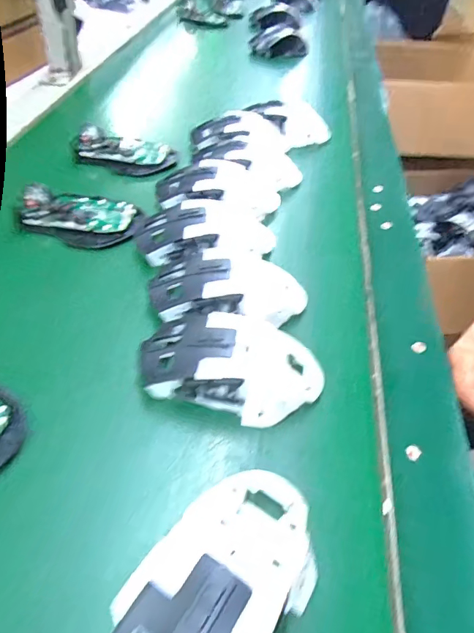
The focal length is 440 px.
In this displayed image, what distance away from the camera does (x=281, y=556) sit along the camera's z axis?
193mm

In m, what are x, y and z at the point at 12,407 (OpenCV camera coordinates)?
(-0.134, 0.054, 0.262)

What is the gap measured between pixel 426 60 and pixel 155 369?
163.1 centimetres

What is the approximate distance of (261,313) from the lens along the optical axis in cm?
31.8

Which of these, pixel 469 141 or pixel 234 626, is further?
pixel 469 141

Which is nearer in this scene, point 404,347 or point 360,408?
point 360,408

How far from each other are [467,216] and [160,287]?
998mm

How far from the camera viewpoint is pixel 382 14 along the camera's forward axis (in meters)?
1.569

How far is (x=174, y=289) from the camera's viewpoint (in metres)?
0.317

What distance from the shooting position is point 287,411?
0.269 metres

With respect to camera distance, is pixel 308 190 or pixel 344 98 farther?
pixel 344 98

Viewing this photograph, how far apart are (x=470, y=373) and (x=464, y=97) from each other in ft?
3.419

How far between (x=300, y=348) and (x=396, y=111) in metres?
1.056

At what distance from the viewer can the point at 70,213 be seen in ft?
1.285

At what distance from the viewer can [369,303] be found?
1.168ft

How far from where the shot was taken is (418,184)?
126.0cm

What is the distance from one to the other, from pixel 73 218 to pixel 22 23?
0.416 meters

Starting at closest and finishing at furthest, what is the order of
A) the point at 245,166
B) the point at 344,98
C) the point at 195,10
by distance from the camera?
the point at 245,166
the point at 344,98
the point at 195,10

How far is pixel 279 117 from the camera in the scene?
524mm

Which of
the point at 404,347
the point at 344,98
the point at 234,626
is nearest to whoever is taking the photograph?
the point at 234,626

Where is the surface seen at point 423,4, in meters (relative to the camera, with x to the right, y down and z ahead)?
(0.667, -1.113, 1.565)

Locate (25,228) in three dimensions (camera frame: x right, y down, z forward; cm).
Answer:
(-18.8, -7.8, 39.1)

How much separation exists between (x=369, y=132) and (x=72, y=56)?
44.5 cm
